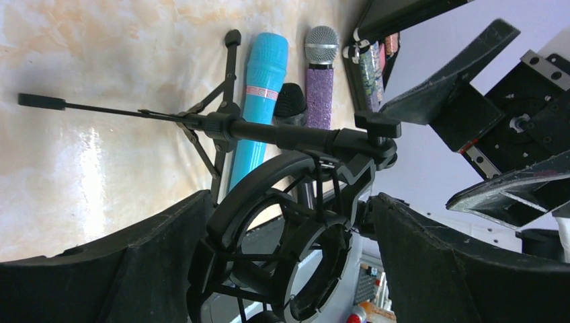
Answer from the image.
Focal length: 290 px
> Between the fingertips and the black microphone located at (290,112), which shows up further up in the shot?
the black microphone located at (290,112)
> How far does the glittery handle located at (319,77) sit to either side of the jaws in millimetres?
44 millimetres right
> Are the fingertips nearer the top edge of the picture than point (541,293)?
yes
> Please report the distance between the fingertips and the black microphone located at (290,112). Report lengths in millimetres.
~234 millimetres
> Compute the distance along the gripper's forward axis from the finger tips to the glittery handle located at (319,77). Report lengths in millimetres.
~296 millimetres
